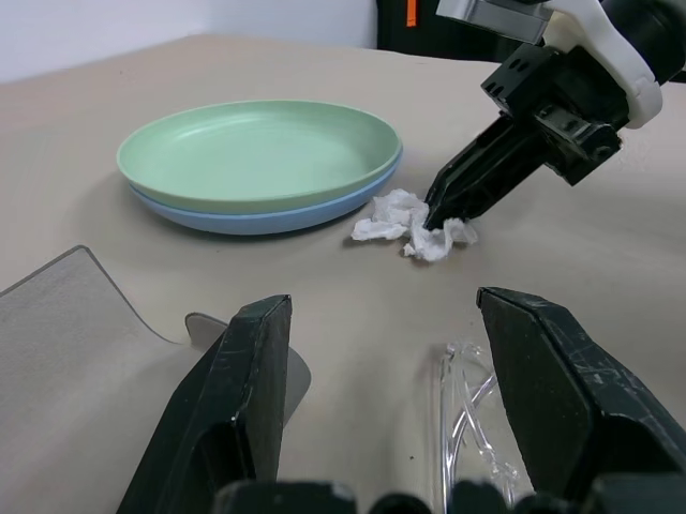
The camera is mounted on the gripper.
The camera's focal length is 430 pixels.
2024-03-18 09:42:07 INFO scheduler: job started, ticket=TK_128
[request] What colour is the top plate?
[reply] The top plate is light green.
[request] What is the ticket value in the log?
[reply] TK_128
[request] Camera-to-pixel [616, 379] range, in cm?
[reply] 6.4
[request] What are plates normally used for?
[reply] Plates are normally used for serving and eating food.
[request] what is distance of the light blue plate near [245, 220] to the camera
(Unit: cm)
[reply] 22.8
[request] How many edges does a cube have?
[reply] 12 edges
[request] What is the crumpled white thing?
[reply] It looks like a crumpled tissue or paper towel.
